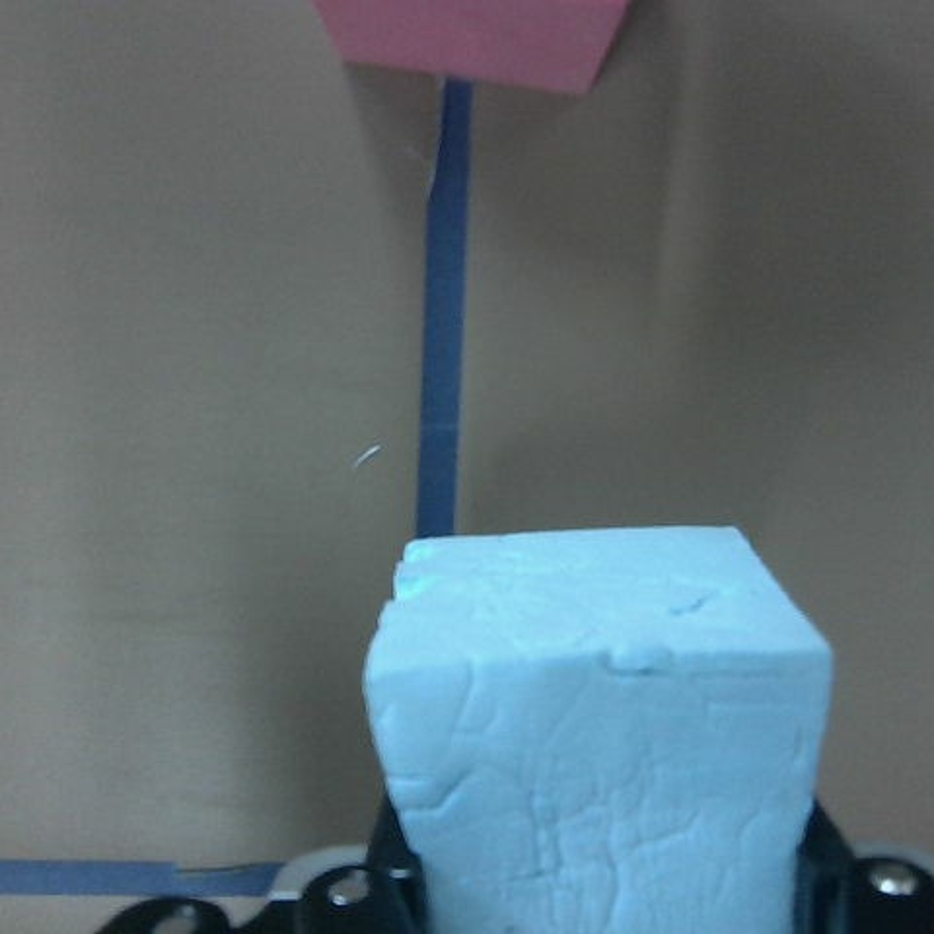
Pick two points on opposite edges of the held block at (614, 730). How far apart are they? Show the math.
Physical size ≈ 5.9 cm
Endpoints: (372, 730), (826, 730)
Size in the image = 826 - 372 = 454 px
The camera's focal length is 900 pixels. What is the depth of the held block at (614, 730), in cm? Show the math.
Depth = focal length × physical size / size in the image = 900 × 5.9 / 454 = 11.7 cm
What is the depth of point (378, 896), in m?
0.105
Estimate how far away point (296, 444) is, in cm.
22.4
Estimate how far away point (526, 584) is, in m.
0.133
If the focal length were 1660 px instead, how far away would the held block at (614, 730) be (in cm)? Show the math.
Depth = focal length × physical size / size in the image = 1660 × 5.9 / 454 = 21.6 cm
